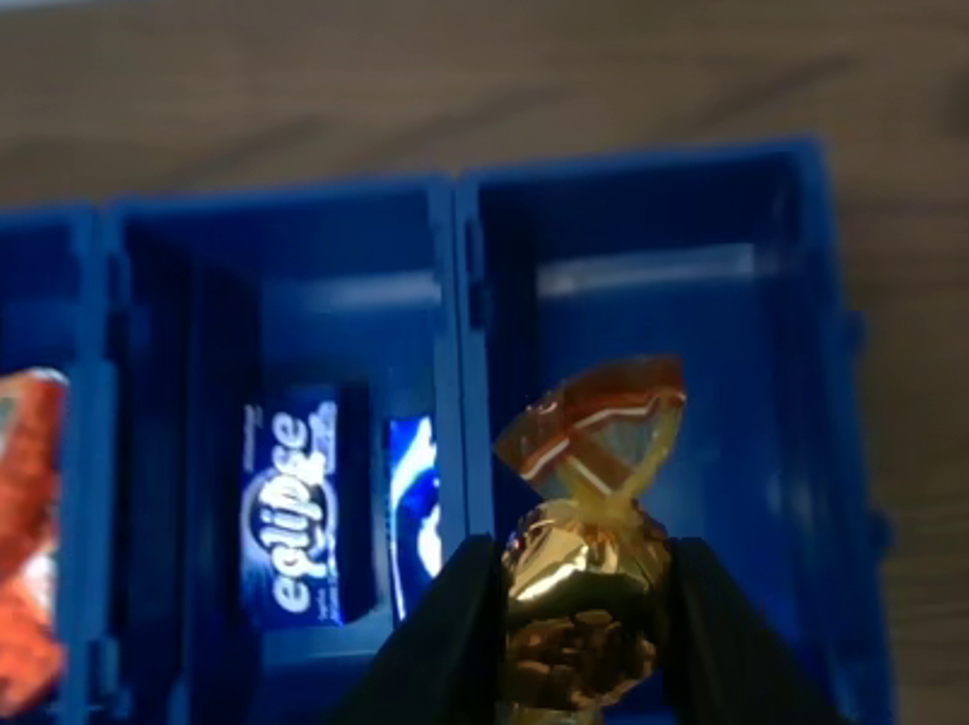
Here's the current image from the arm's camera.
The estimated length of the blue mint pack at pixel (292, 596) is 0.07 m.
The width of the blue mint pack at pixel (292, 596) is 0.03 m.
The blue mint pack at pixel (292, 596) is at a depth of 0.25 m.
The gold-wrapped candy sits 0.08 m from the camera.
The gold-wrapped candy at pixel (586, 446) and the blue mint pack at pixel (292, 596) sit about 0.21 m from each other.
